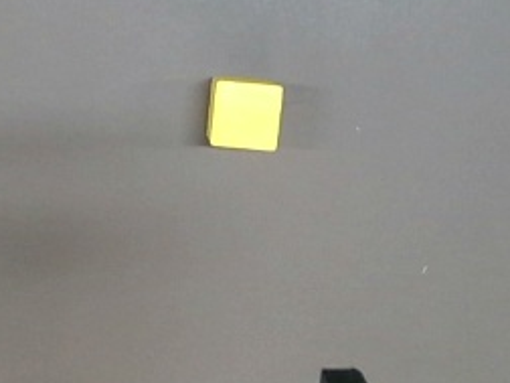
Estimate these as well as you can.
What's the actual width across the yellow block at (243, 106)? (in centimetres)
5.2 cm.
Range to the yellow block at (243, 106)? (in centimetres)
58.0 cm.
